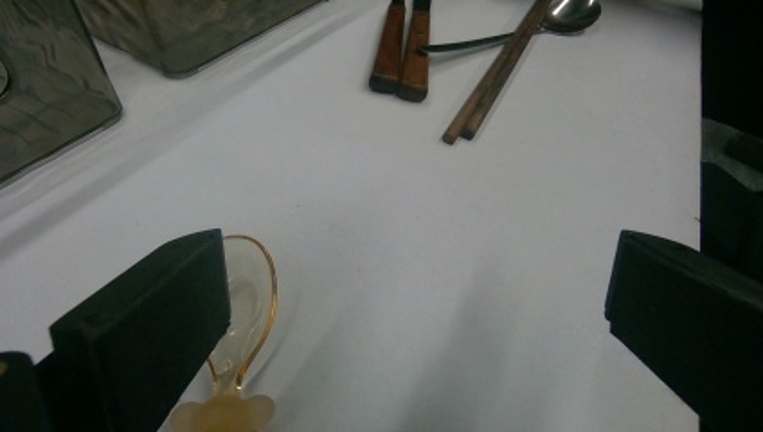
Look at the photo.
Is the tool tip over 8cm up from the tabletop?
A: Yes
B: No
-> B
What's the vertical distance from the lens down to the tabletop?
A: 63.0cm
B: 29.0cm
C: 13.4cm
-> C
